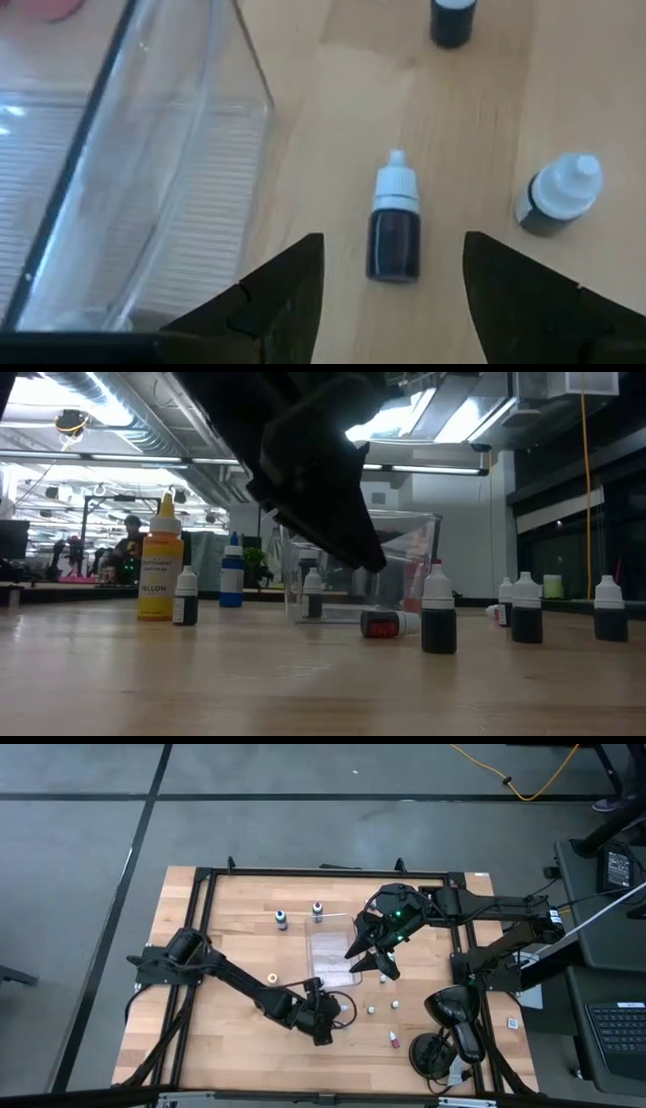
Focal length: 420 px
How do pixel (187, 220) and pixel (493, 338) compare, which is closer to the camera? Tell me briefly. Pixel (493, 338) is the nearer one.
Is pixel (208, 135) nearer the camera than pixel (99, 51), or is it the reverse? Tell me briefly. That's pixel (208, 135).
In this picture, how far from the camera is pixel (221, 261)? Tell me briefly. About 17.0 cm from the camera.
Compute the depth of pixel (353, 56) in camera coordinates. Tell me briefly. Close to 19.4 cm.
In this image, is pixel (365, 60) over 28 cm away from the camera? no
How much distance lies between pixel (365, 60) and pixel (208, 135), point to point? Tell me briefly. 7.9 cm
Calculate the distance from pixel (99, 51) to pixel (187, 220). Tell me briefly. 11.4 cm
